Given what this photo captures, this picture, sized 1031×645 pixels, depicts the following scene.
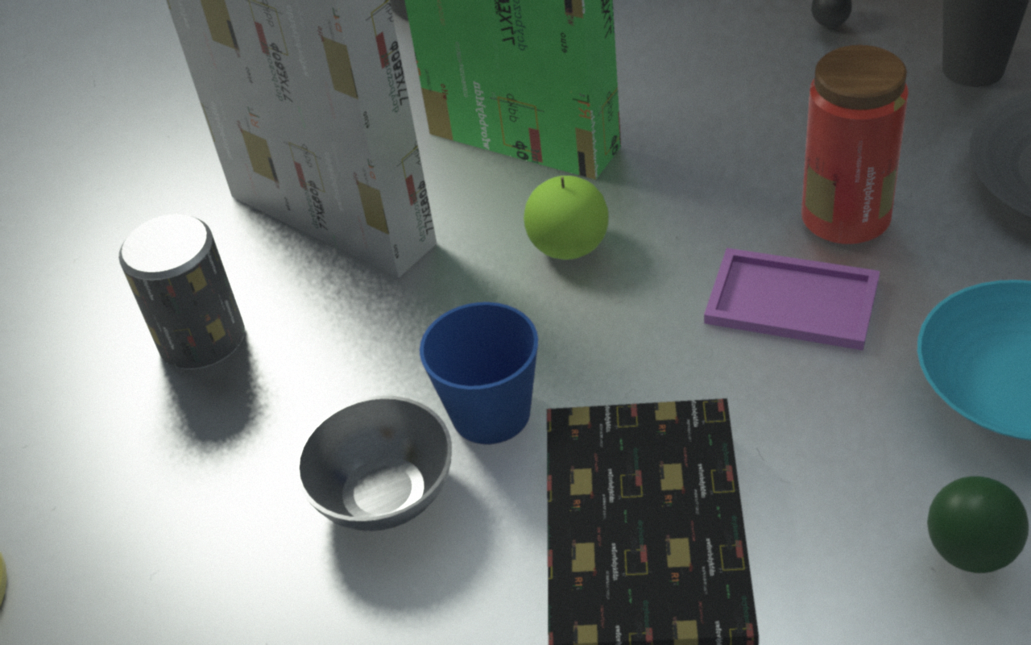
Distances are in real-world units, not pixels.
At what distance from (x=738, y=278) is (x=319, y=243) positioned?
37.1cm

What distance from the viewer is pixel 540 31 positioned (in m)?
1.105

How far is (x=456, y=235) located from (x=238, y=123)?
0.693 ft

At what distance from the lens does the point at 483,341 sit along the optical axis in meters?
1.004

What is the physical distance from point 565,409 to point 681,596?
0.578ft

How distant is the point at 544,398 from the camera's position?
1.016m

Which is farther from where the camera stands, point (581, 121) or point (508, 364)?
point (581, 121)

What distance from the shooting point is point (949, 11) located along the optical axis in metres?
1.192

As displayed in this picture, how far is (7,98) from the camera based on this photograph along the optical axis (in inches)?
54.60

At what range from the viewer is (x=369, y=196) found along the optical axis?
3.521ft

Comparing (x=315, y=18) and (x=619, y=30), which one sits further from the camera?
(x=619, y=30)

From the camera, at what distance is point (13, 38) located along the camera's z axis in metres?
1.471

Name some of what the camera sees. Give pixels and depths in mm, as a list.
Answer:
- jar (854, 143): 1019 mm
- can (182, 291): 1013 mm

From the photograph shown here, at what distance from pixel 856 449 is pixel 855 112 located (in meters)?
0.258

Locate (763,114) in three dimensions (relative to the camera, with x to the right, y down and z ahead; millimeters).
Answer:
(233, -196, 1236)

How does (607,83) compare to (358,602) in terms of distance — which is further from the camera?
(607,83)

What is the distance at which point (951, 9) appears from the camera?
1186mm

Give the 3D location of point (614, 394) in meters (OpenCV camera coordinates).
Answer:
(0.077, 0.056, 1.012)
